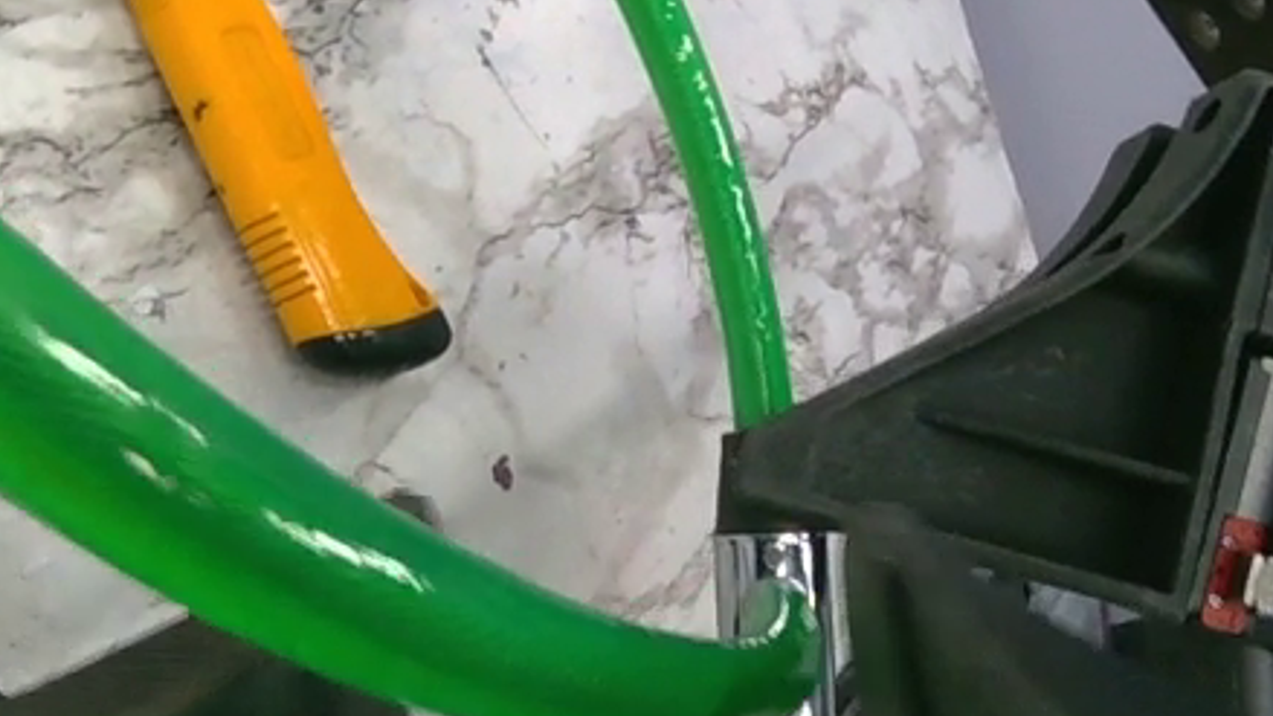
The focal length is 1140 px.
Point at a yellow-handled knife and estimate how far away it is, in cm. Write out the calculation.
Pixel: (358, 311)
Endpoints: (180, 113), (291, 51)
Size in pixels = √((291 - 180)² + (113 - 51)²) = 127 px
Real size ≈ 2.9 cm
Depth = focal length · real size / size in pixels = 1140 · 2.9 / 127 = 26.0 cm
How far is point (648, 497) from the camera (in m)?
0.360
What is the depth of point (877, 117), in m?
0.535
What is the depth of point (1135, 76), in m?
0.636
